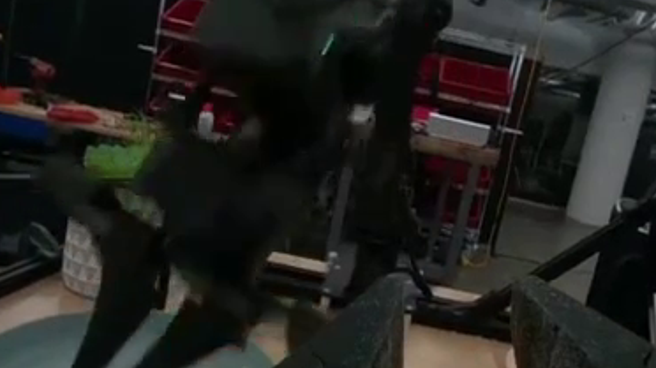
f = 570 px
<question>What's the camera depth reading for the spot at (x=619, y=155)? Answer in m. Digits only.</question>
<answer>4.40</answer>
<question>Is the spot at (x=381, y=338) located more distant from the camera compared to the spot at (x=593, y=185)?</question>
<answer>No</answer>
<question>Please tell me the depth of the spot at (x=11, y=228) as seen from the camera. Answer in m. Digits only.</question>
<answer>2.91</answer>
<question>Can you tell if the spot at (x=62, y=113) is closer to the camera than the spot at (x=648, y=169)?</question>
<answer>Yes</answer>
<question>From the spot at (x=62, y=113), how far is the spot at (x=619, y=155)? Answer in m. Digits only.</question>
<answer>3.92</answer>
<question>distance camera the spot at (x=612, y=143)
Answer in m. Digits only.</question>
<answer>4.41</answer>
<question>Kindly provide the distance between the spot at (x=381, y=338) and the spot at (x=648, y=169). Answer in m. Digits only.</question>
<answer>5.06</answer>
